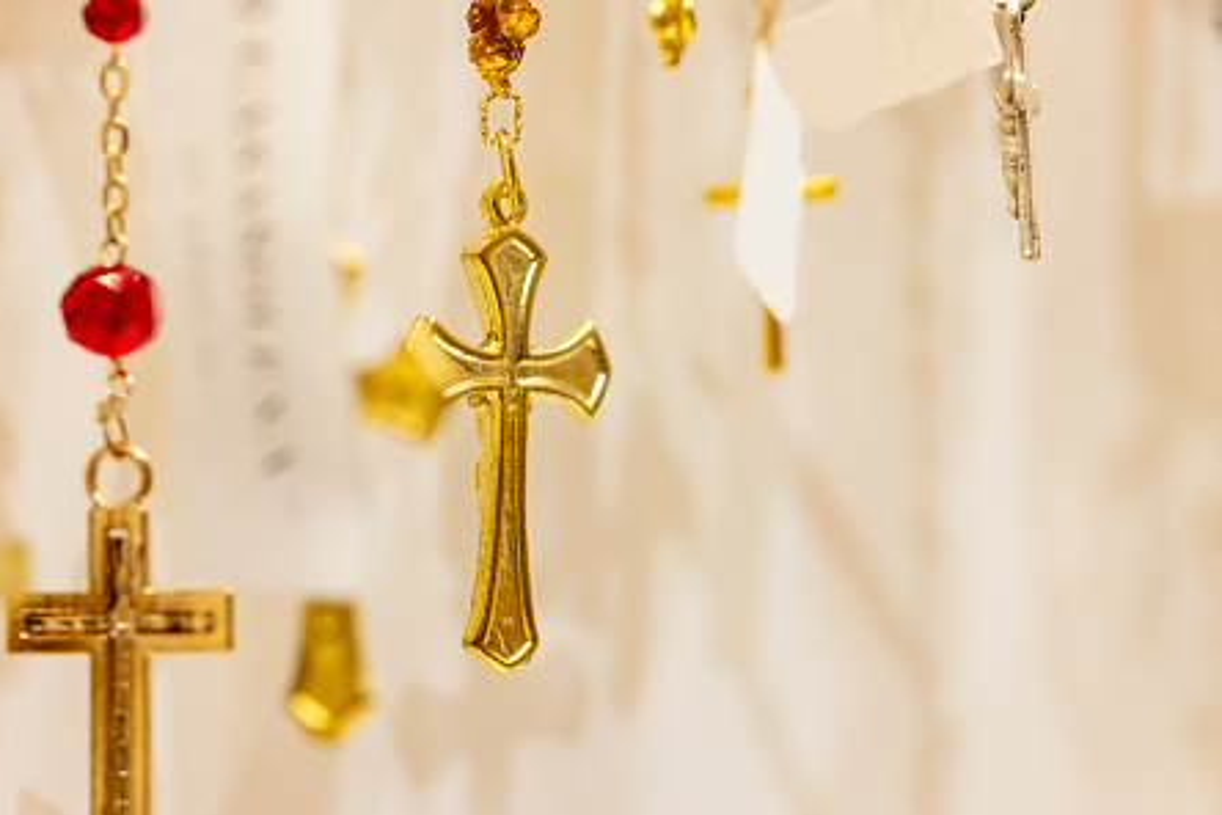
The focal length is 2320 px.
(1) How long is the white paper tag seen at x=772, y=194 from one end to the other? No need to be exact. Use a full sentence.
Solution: Based on the photo, the length of the white paper tag seen at x=772, y=194 is estimated at 23 millimetres.
